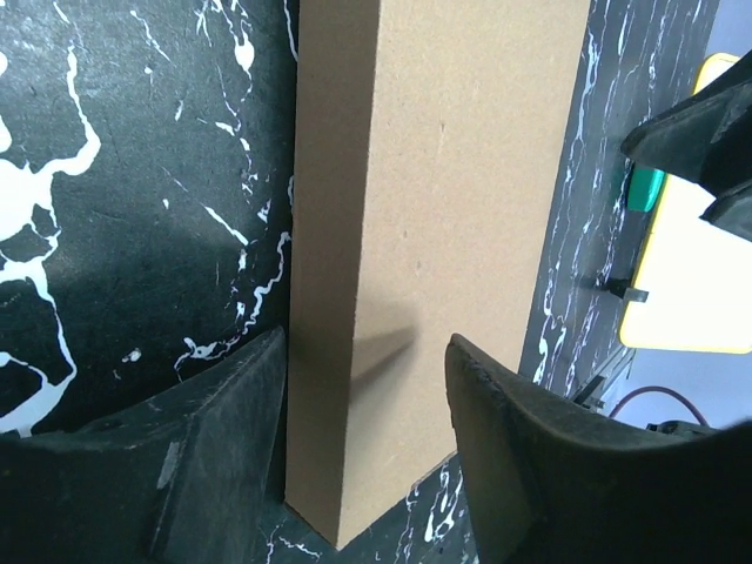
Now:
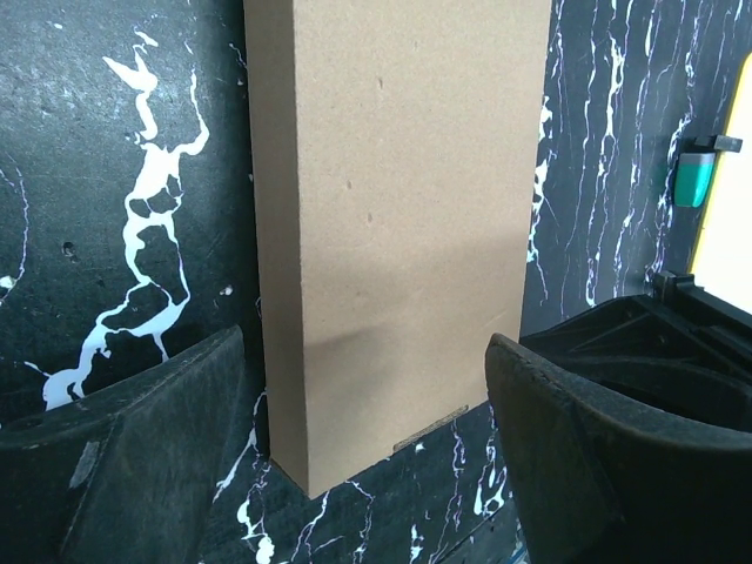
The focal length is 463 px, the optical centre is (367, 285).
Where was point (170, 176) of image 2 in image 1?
[38, 207]
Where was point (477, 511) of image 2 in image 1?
[428, 538]
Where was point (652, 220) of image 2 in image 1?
[607, 225]
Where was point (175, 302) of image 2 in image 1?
[53, 381]
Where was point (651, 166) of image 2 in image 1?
[611, 170]
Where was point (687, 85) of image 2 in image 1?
[649, 87]
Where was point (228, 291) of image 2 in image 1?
[135, 357]
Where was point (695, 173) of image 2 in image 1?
[649, 177]
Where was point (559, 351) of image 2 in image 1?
hidden
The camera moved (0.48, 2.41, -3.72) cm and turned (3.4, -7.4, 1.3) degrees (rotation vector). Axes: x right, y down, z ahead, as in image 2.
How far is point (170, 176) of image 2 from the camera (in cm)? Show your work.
Match in image 1: (38, 207)
Lens distortion: small
Without the rotation = (38, 207) rotated by (-3.4, 7.4, -1.3) degrees = (122, 246)
Parallax in y = 246 - 176 = 70 px
Pixels from centre = 246 - 285 = -39 px
Depth = (focal length * move down - pixels from centre * move ahead) / parallax = (463 * 2.41 - (-39) * (-3.72)) / 70 = (1115.83 - 145.08) / 70 = 970.75 / 70 = 13.9 cm
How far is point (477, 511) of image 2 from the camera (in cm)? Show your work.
Match in image 1: (428, 538)
Lens distortion: small
Without the rotation = (428, 538) rotated by (-3.4, 7.4, -1.3) degrees = (500, 580)
Parallax in y = 580 - 511 = 69 px
Pixels from centre = 580 - 285 = 295 px
Depth = (focal length * move down - pixels from centre * move ahead) / parallax = (463 * 2.41 - 295 * (-3.72)) / 69 = (1115.83 - (-1097.4)) / 69 = 2213.23 / 69 = 32.1 cm
